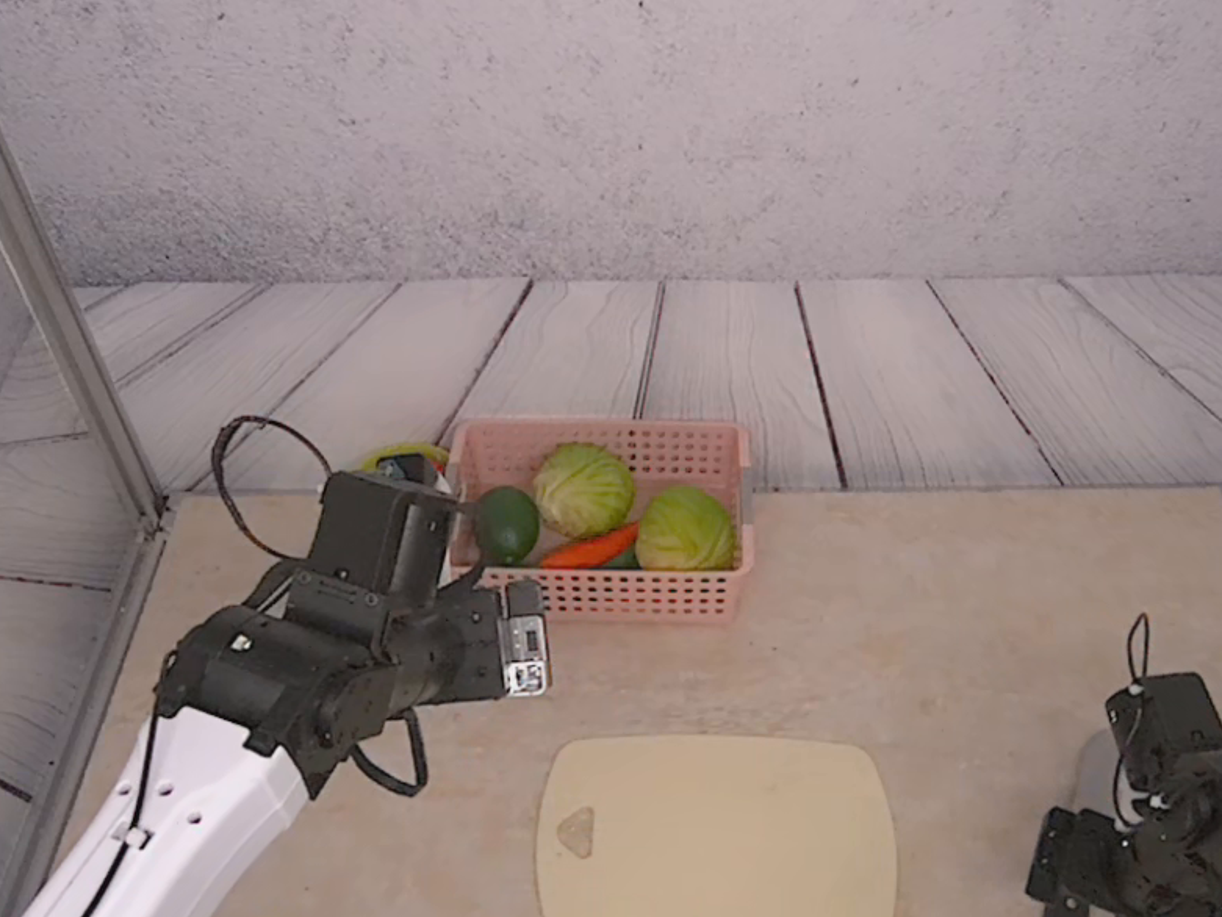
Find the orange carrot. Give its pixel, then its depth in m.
(595, 550), 1.175 m
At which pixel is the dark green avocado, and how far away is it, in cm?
(501, 520), 116.8 cm
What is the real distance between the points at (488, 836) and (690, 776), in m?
0.178
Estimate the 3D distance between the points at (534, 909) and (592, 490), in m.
0.410
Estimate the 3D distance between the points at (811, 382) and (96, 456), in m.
0.719
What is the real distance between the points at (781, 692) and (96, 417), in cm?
71.5
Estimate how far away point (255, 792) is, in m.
0.482
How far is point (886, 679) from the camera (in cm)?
109.4
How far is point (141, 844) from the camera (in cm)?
46.0
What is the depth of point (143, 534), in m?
1.275
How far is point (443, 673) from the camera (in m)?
0.656
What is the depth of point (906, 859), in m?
0.965
